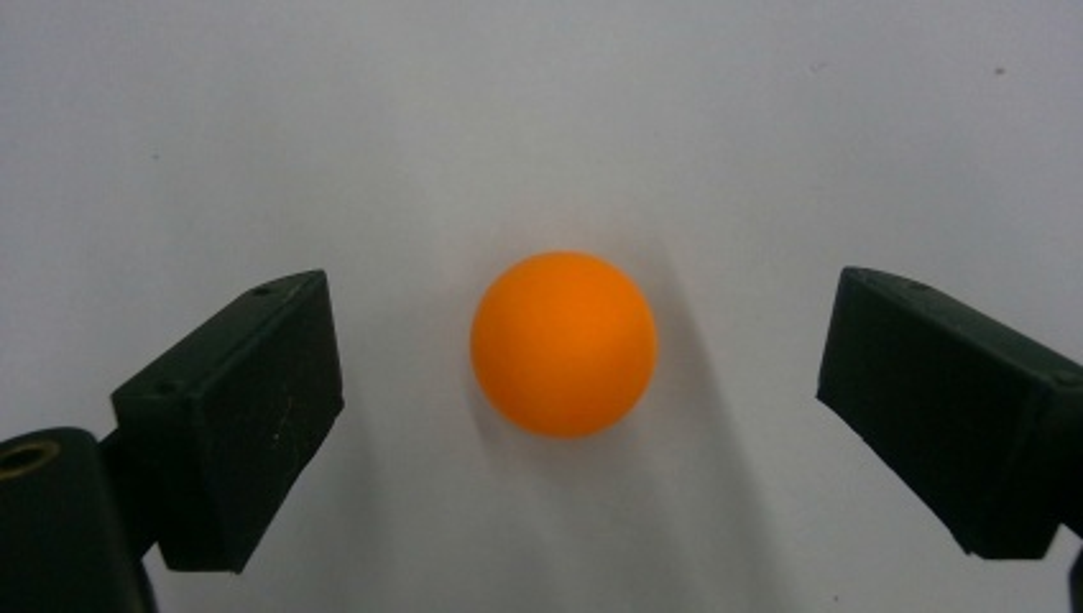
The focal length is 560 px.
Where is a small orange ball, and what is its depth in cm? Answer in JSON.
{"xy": [565, 343], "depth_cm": 10.8}
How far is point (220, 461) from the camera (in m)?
0.064
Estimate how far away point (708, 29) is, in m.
0.156
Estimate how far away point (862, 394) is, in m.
0.088
